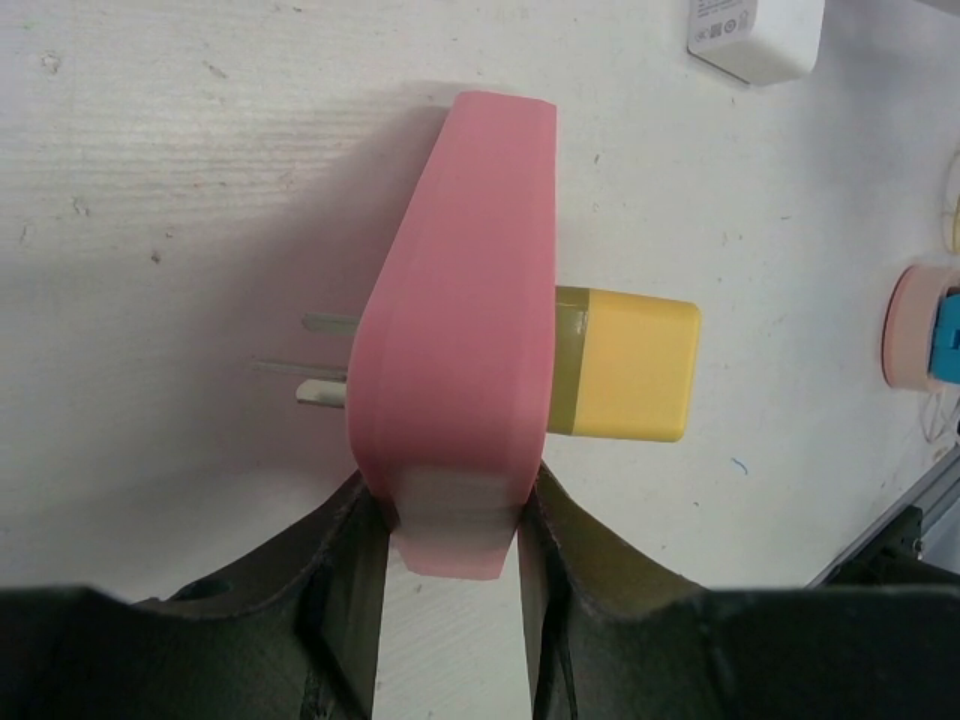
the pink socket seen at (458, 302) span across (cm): 3
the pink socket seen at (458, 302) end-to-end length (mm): 137
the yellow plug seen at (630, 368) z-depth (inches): 6
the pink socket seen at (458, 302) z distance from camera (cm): 9
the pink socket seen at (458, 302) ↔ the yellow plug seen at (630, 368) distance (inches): 3
